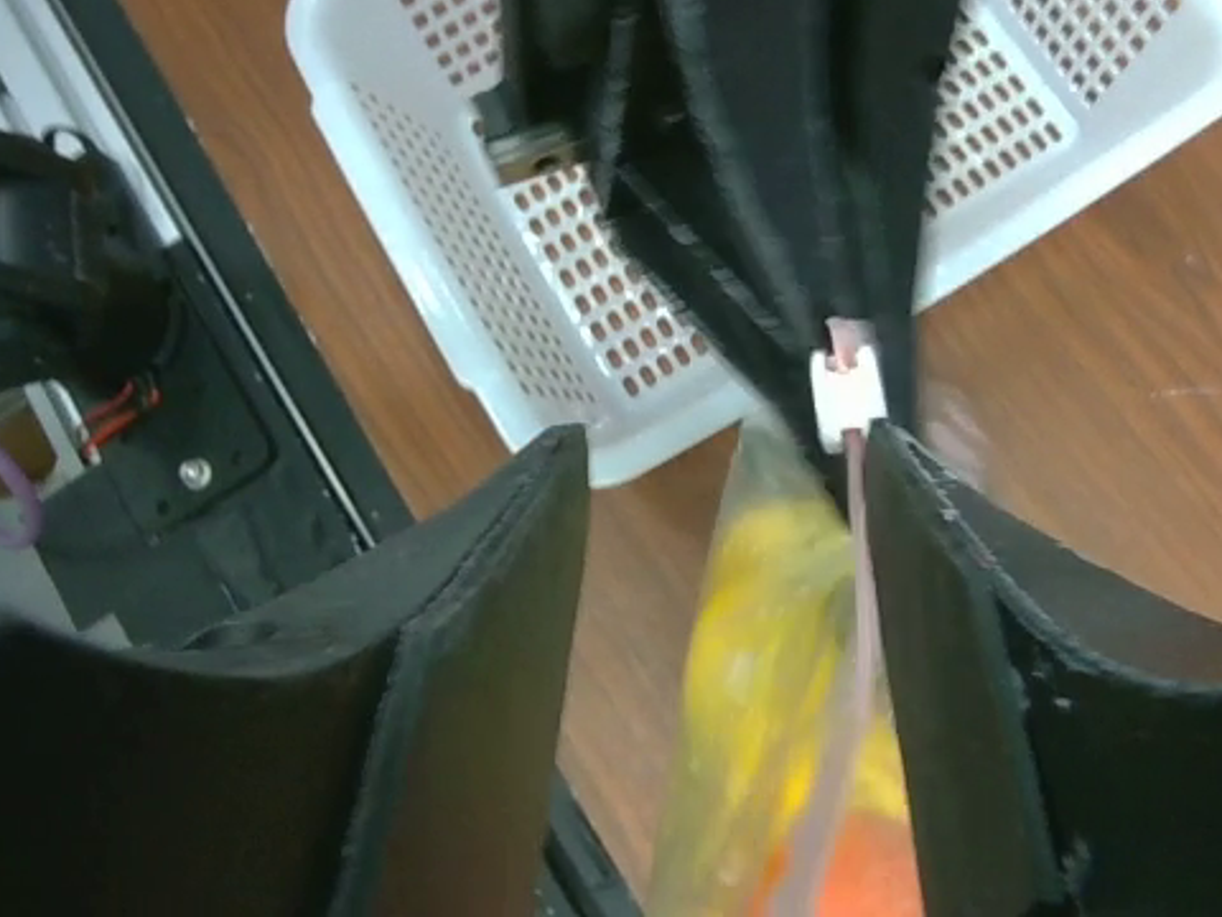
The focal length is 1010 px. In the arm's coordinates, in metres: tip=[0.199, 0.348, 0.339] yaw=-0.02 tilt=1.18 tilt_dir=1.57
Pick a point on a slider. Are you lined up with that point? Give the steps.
Slider: at (843, 390)
Going straight down, the gripper lands at: (755, 573)
Error right in the picture ≈ 0.020 m
Error up in the picture ≈ 0.012 m
Picture right, in the arm's axes = (cos(yaw), sin(yaw)) = (cos(-0.02), sin(-0.02)) = (1.000, -0.020)
Picture up, in the arm's axes = (-sin(yaw), cos(yaw)) = (0.020, 1.000)
Move = error right × picture right + error up × picture up = 0.020 × (1.000, -0.020) + 0.012 × (0.020, 1.000) = (0.020, 0.012) m
Goal = tip + move = (0.199, 0.348) + (0.020, 0.012) = (0.219, 0.360) m
Length of the move = √(0.020² + 0.012²) = 0.023 m
Lined up (within 0.02 m)? 0.023 ≥ 0.02, so no
